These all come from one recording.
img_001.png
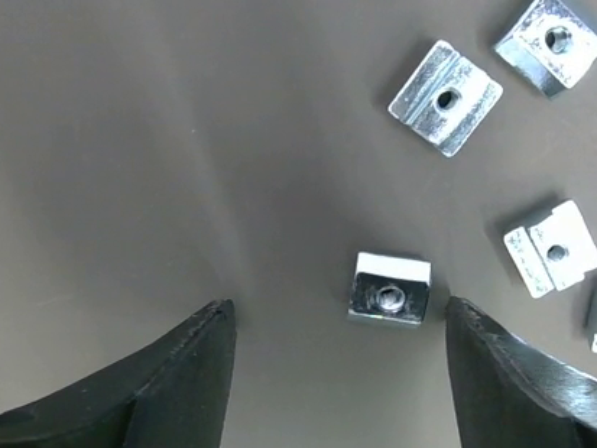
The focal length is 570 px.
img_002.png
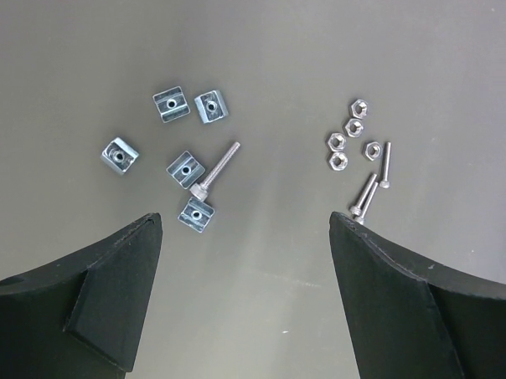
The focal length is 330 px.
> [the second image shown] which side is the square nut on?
Left.
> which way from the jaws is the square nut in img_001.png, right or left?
Right.
